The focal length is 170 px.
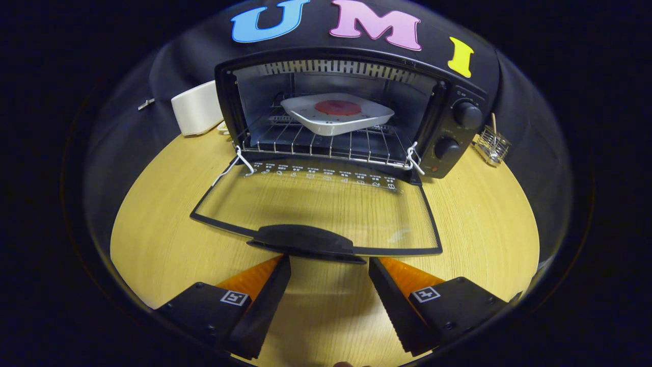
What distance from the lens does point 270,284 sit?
9.0cm

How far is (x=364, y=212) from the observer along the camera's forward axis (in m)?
0.197

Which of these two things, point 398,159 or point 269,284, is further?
point 398,159

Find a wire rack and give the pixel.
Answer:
(326,145)

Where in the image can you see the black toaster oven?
(351, 112)

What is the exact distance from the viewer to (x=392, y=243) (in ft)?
0.552

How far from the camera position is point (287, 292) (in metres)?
0.128

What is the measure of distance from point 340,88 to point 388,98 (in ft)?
0.351

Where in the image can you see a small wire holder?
(491, 145)

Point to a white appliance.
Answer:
[196,108]

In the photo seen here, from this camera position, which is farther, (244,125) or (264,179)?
(264,179)

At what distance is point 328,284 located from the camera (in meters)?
0.137

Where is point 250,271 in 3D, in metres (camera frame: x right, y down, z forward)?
(-0.061, 0.072, 0.102)

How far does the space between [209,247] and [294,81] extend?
38.1 cm

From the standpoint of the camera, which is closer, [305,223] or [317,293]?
[317,293]

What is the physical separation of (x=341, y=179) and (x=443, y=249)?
17.8cm

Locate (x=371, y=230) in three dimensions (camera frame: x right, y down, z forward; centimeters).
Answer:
(4.6, 5.2, 18.0)

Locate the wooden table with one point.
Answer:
(168, 224)

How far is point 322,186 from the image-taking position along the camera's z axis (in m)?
0.222

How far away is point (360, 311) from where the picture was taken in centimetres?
11.6

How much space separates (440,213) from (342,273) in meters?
0.164

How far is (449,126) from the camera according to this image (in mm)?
145
